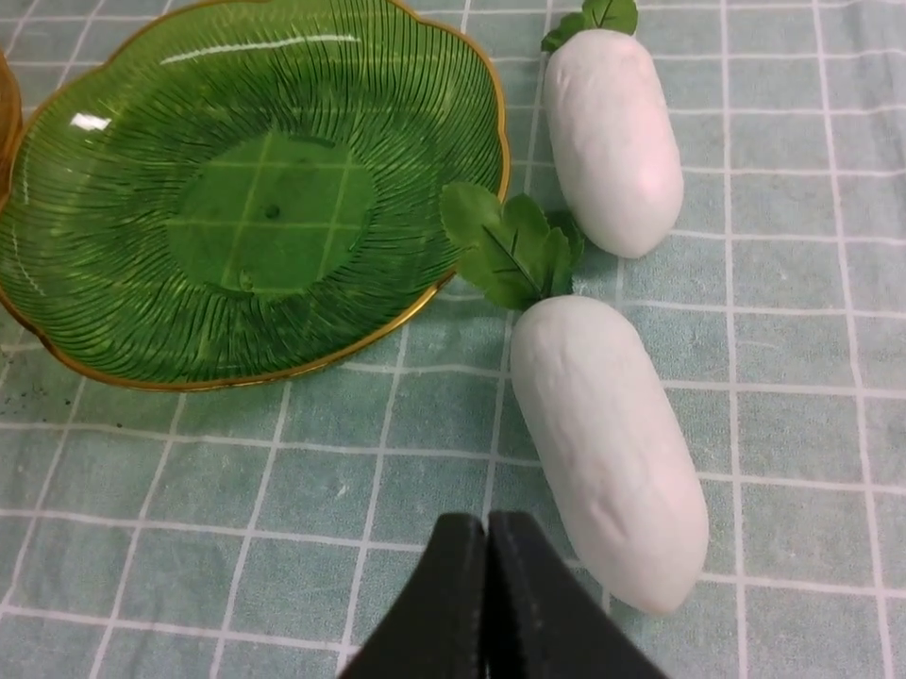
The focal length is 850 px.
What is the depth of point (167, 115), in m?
0.461
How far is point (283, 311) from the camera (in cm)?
40.2
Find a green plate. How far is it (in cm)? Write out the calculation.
Location: (219, 248)
Edge pixels: (8, 202), (504, 186)
Span in pixels = sqrt((504 - 8)^2 + (202 - 186)^2) = 496 px
Real span ≈ 24.1 cm
Depth = focal length * real span / span in pixels = 850 * 24.1 / 496 = 41.3 cm
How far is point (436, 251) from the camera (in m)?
0.403
